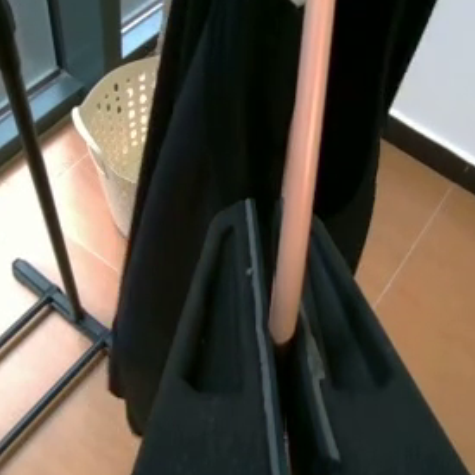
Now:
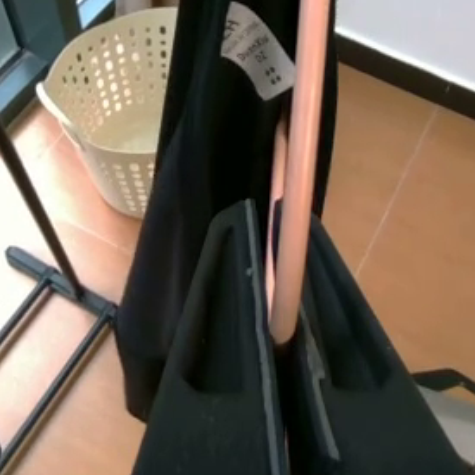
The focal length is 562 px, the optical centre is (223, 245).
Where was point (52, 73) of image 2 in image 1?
[89, 99]
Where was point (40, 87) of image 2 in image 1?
[76, 110]
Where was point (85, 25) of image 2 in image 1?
[125, 55]
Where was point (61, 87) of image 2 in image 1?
[94, 113]
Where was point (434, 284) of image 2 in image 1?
[429, 358]
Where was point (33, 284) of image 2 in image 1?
[34, 299]
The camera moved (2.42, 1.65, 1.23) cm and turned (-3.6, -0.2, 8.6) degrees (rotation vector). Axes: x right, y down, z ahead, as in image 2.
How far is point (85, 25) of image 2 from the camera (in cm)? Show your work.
In image 1: (125, 55)
Lens distortion: small
With the camera's turn undone = (125, 55) rotated by (3.6, 0.2, -8.6) degrees = (94, 32)
Disparity in x = 94 − 85 = 9 px, too small to triangulate
Estimated depth ≈ 152.9 cm
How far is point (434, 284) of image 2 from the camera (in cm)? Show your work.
In image 1: (429, 358)
Lens distortion: small
With the camera's turn undone = (429, 358) rotated by (3.6, 0.2, -8.6) degrees = (441, 290)
Disparity in x = 441 − 434 = 7 px, too small to triangulate
Estimated depth ≈ 130.5 cm
